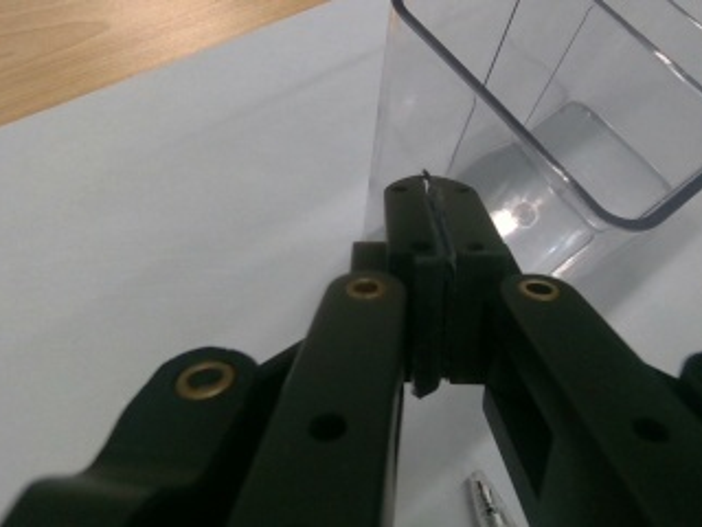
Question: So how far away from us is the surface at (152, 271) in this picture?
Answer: 16.9 cm

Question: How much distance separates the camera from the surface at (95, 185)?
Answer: 18.2 cm

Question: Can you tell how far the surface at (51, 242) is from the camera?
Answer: 17.2 cm

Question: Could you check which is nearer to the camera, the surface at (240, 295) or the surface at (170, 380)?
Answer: the surface at (170, 380)

